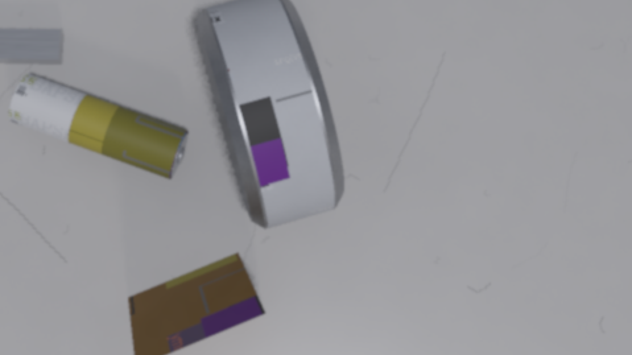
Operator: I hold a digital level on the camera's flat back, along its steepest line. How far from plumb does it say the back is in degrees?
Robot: approximately 81 deg
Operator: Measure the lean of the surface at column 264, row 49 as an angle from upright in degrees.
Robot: approximately 72 deg
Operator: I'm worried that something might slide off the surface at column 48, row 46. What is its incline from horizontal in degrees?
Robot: approximately 0 deg
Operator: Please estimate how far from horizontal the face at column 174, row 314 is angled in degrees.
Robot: approximately 65 deg
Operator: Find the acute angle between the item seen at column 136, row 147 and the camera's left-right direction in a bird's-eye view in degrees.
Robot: approximately 19 deg
